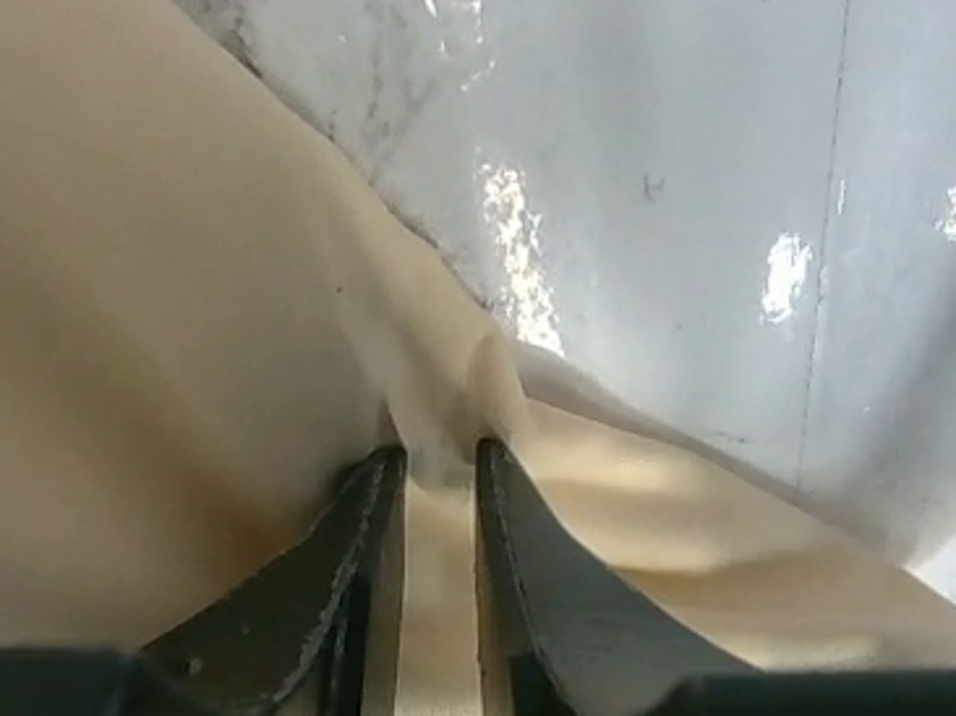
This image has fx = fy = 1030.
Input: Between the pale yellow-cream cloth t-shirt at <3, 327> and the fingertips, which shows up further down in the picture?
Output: The fingertips.
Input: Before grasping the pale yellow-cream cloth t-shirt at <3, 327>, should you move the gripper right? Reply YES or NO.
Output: NO.
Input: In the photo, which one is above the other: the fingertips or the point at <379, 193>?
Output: The point at <379, 193>.
